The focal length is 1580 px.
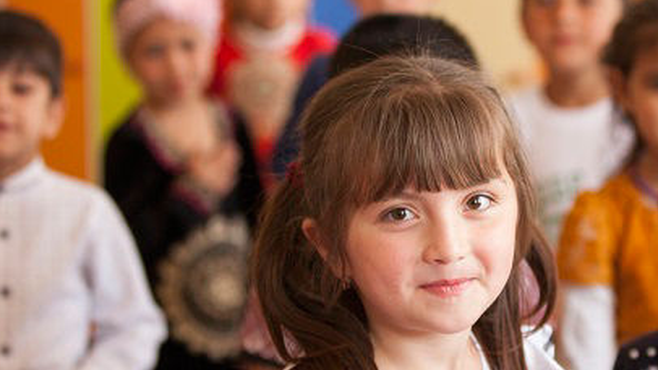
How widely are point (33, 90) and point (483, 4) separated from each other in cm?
316

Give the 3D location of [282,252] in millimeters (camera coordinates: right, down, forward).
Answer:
(-46, 67, 1571)

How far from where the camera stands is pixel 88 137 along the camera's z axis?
5645 mm

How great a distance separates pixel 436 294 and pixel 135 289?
3.91 ft

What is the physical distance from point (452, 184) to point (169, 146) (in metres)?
1.97

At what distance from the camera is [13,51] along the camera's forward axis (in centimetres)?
252

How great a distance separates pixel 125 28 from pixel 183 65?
0.64 feet

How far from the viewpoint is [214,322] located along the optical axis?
335 cm

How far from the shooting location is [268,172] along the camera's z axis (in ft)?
12.1

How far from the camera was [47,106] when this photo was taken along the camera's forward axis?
2567 mm

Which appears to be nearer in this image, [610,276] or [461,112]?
[461,112]

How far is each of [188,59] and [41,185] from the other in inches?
36.7

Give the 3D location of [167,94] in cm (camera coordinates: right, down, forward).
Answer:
(-34, -19, 341)

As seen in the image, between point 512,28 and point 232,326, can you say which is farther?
point 512,28

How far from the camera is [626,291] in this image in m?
2.16

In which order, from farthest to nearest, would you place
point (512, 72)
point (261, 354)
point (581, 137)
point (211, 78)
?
point (512, 72) → point (211, 78) → point (581, 137) → point (261, 354)

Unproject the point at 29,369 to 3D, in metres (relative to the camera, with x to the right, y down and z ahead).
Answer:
(-0.46, 0.28, 2.45)

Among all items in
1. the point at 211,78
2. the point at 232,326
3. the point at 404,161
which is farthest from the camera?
the point at 211,78

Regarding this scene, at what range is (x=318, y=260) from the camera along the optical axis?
1.56 metres

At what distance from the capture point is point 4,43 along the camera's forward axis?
252cm

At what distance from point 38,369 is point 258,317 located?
581mm

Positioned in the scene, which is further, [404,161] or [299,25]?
[299,25]

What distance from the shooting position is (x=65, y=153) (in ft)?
18.6
